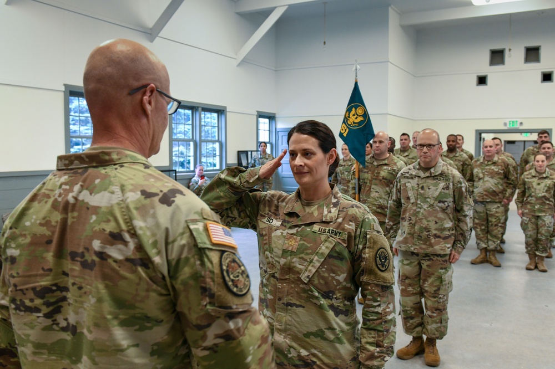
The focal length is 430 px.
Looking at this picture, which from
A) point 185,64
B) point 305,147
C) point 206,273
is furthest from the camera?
point 185,64

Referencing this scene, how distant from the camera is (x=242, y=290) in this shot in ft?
2.93

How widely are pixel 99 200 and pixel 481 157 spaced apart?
22.9 feet

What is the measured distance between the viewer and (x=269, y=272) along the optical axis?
5.96ft

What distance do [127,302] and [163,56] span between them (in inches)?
329

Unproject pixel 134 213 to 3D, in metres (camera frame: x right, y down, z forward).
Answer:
(-0.29, 0.06, 0.87)

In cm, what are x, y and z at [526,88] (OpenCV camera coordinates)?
(668, -257, 1157)

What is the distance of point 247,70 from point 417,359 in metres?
9.12

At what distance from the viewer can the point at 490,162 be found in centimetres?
643

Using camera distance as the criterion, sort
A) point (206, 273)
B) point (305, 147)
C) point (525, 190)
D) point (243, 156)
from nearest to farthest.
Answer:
point (206, 273)
point (305, 147)
point (525, 190)
point (243, 156)

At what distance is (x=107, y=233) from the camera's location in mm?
873

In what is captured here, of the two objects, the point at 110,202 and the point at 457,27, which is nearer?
the point at 110,202

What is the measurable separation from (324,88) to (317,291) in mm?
10710

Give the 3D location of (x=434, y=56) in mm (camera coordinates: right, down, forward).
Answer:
(4591, -3749, 12578)

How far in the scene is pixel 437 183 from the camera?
3.34 m

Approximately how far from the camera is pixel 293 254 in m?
1.74

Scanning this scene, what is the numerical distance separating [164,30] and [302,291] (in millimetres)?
7971

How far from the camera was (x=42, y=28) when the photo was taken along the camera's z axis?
6.46m

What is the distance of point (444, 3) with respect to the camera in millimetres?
10828

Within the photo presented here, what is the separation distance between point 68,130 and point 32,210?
6.63 meters

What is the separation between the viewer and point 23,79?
6.25m

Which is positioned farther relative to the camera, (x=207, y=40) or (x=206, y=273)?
(x=207, y=40)
